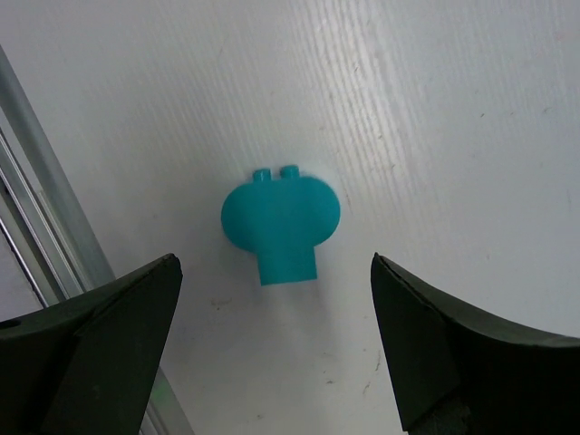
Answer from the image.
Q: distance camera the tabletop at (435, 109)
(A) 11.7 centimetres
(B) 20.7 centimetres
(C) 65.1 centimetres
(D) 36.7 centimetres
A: B
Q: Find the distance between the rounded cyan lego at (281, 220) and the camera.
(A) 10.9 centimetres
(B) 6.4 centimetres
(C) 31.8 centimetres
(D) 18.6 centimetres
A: D
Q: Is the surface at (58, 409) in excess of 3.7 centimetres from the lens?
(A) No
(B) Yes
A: B
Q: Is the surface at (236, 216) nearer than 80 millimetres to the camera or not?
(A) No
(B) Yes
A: A
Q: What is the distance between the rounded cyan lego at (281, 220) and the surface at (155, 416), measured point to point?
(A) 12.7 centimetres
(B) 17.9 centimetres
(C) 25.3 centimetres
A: B
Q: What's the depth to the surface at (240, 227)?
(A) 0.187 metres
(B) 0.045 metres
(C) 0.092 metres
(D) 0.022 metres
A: A
